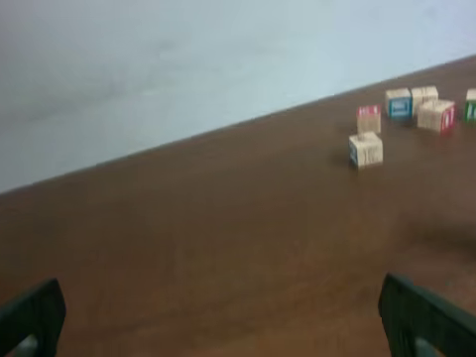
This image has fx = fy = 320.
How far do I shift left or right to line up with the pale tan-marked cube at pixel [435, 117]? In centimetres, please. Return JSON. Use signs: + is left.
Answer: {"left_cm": -27.2}
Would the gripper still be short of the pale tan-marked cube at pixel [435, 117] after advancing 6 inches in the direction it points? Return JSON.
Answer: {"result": true}
